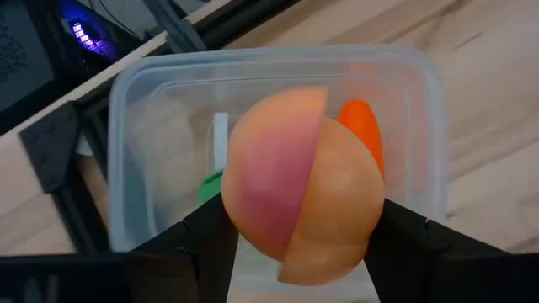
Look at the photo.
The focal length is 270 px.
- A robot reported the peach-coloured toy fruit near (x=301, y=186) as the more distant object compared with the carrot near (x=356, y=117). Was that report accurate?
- No
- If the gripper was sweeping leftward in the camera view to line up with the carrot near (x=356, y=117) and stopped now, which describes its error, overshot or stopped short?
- Overshot
